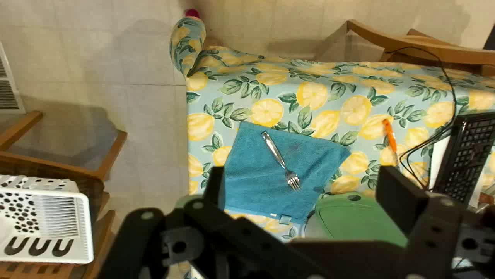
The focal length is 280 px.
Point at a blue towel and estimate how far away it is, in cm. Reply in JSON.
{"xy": [260, 195], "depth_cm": 79.1}
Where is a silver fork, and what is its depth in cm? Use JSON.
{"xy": [291, 176], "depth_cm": 76.0}
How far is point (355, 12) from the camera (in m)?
1.301
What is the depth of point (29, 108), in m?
1.367
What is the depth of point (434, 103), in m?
0.714
